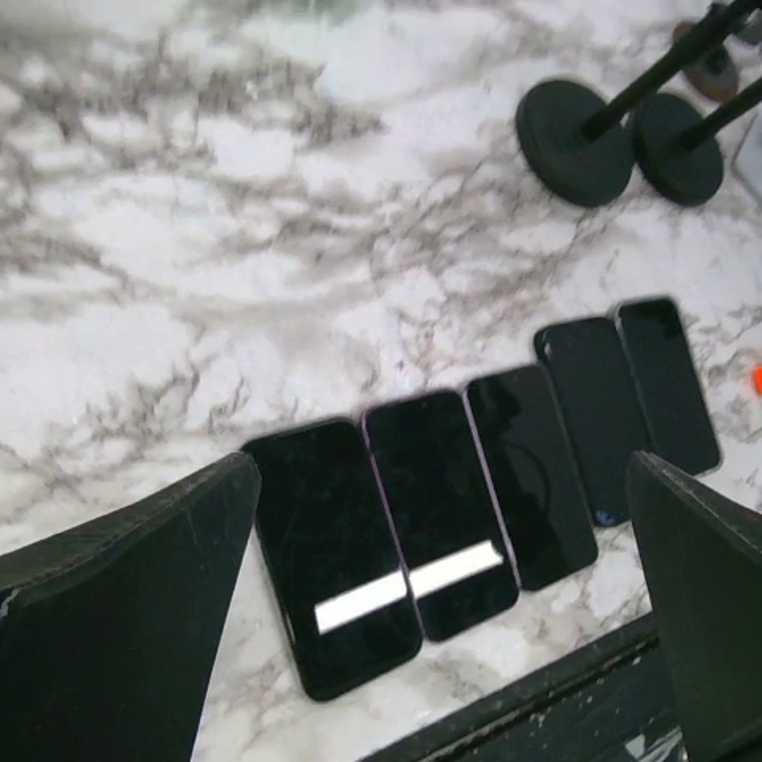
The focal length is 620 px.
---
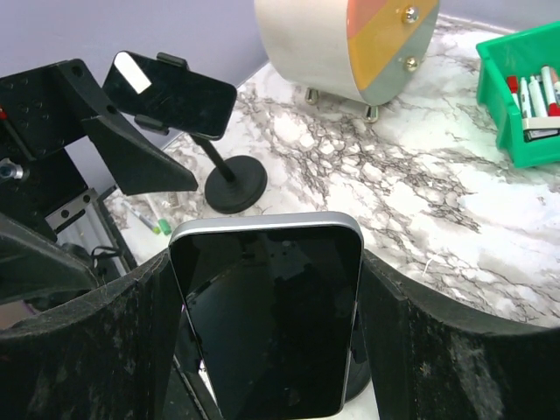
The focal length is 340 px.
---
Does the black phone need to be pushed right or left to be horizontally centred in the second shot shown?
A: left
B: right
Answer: B: right
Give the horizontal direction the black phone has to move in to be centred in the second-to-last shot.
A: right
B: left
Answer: B: left
